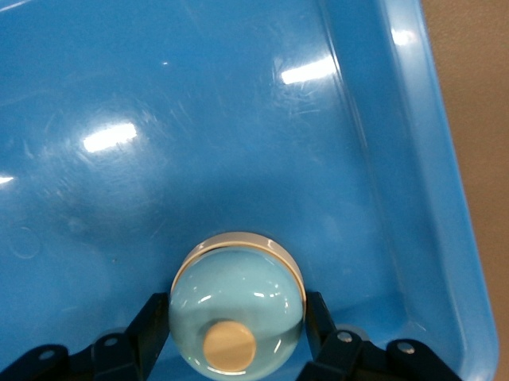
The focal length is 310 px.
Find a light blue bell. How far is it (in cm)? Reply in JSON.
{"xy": [236, 297], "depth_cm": 11.9}
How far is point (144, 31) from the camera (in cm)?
13.3
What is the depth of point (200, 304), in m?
0.119
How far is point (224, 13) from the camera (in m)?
0.131
